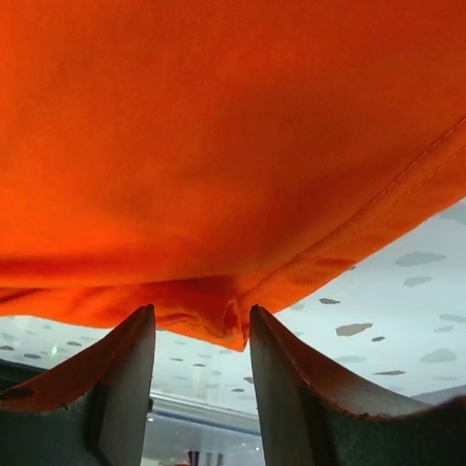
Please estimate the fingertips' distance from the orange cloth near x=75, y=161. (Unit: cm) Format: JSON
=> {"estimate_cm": 6.6}
